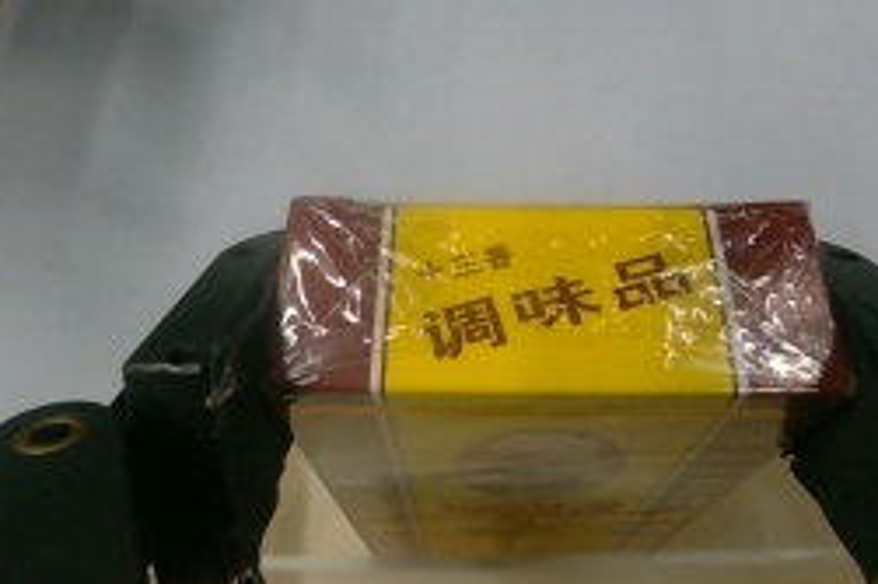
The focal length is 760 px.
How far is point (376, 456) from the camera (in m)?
0.084
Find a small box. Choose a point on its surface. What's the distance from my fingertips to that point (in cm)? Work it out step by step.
Where the fingertips would meet: at (517, 295), depth ≈ 11.2 cm
Small box: at (557, 365), depth ≈ 6.6 cm
Ahead = object depth − fingertip depth = 6.6 − 11.2 = -4.6 cm
Right of the fingertips ≈ 0.0 cm
Down from the fingertips ≈ 0.3 cm
Total distance = √(ahead² + right² + down²) = √((-4.6)² + 0.0² + 0.3²) = 4.6 cm
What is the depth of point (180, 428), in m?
0.063
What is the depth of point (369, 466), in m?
0.089
